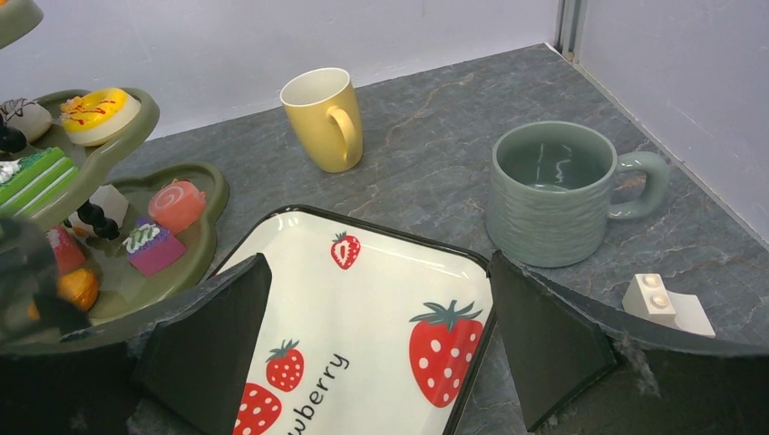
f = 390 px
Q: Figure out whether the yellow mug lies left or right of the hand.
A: left
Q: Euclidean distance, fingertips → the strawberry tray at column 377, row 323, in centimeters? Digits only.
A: 19.0
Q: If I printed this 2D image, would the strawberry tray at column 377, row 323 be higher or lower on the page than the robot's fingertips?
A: lower
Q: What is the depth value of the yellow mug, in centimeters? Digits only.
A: 40.0
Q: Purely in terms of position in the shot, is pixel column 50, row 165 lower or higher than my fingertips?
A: higher
